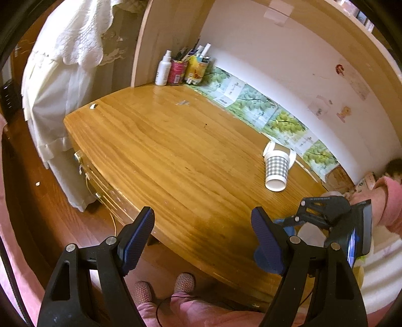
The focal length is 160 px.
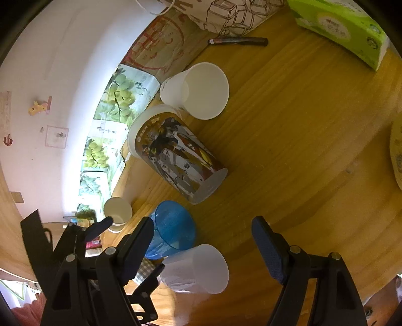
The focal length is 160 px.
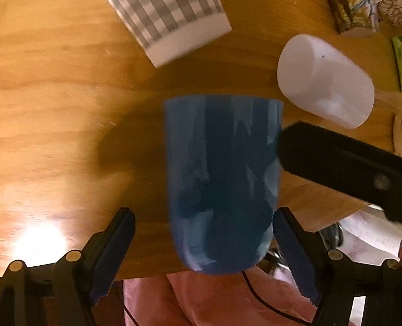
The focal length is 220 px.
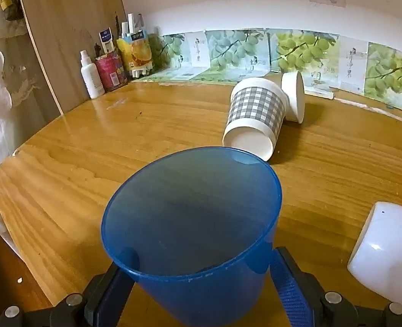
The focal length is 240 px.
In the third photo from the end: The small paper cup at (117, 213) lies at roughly 301 millimetres from the camera.
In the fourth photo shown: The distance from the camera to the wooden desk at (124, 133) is 349 millimetres.
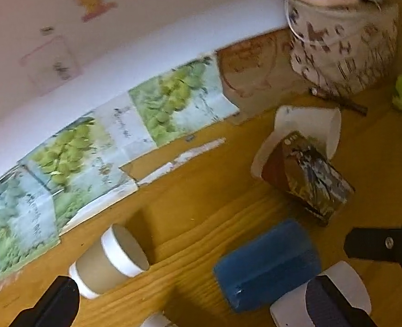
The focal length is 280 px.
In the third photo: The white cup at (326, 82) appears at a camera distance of 129 millimetres.
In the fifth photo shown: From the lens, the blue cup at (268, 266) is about 260 millimetres away.
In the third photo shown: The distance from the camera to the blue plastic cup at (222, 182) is 98 millimetres.
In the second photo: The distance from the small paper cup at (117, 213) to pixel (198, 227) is 205 millimetres.
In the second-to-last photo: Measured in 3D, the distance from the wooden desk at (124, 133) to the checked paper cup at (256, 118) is 215 millimetres.
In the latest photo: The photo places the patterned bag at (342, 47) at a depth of 391 millimetres.
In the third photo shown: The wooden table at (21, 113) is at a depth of 100 millimetres.
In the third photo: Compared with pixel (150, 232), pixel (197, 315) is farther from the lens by 120 millimetres.
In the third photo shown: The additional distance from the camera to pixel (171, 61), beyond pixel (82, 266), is 60 millimetres.
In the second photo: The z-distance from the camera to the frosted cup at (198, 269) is 143 millimetres.
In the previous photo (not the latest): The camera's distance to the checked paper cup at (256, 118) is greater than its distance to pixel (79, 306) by 154 millimetres.
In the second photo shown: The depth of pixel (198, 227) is 209 millimetres.
